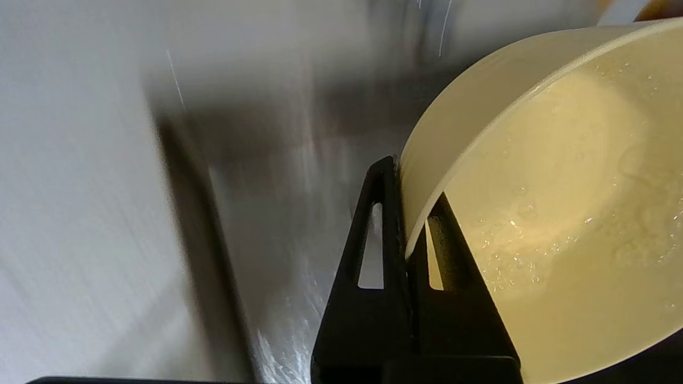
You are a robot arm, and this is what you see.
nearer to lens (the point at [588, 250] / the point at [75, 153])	the point at [588, 250]
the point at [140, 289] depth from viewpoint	0.302 meters
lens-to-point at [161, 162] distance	0.347 meters
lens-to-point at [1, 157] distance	0.319 meters
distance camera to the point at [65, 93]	0.332 meters
